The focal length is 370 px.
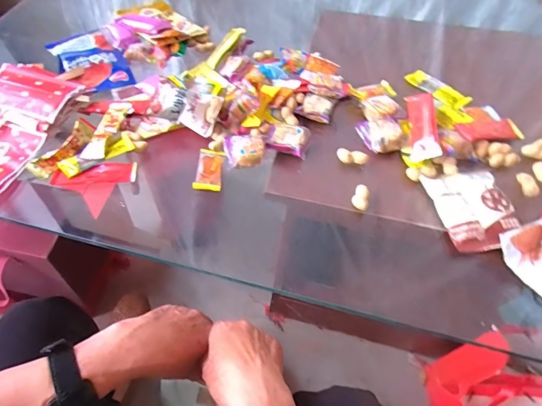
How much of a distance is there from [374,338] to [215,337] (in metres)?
0.601

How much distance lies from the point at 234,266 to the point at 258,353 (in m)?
0.671

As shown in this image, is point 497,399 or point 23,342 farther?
point 497,399

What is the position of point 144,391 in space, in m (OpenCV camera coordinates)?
(-0.261, 0.388, 0.743)

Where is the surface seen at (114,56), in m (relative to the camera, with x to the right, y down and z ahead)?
(-0.286, -0.266, 0.652)

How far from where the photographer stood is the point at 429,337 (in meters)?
0.843

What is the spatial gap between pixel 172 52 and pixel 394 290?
65.2 cm

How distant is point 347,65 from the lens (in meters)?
1.059

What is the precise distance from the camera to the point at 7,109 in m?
0.571

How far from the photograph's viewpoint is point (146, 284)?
0.943m

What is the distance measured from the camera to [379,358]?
2.811ft

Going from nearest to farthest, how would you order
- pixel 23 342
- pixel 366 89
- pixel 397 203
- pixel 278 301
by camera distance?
1. pixel 23 342
2. pixel 397 203
3. pixel 366 89
4. pixel 278 301

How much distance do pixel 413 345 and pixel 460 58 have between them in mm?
687

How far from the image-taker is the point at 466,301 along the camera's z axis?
808 mm

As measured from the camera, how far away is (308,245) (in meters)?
0.800

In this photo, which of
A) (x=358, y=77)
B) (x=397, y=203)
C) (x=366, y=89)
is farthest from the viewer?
(x=358, y=77)

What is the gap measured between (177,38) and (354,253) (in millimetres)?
550

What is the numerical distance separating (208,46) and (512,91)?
786 mm

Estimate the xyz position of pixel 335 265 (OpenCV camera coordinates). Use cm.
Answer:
(13.5, 13.4, 82.1)

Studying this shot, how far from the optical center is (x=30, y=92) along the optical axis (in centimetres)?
56.2

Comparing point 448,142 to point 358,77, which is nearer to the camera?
point 448,142

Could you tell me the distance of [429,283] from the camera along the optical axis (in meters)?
0.820

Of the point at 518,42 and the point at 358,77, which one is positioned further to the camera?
the point at 358,77
